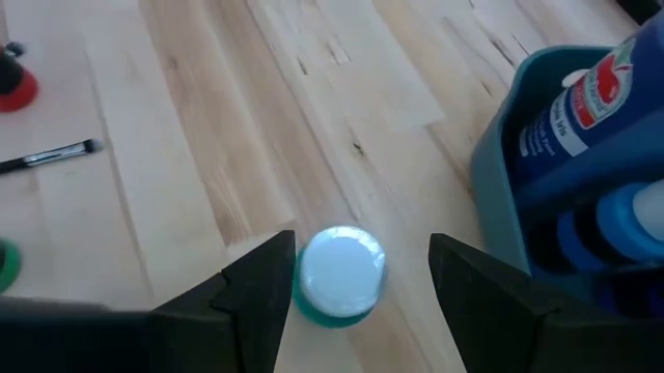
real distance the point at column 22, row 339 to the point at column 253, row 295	3.6 cm
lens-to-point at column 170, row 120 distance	22.1 cm
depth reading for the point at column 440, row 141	23.8 cm
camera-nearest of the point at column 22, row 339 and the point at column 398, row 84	the point at column 22, row 339
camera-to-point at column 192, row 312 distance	5.8 cm
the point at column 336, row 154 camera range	22.5 cm
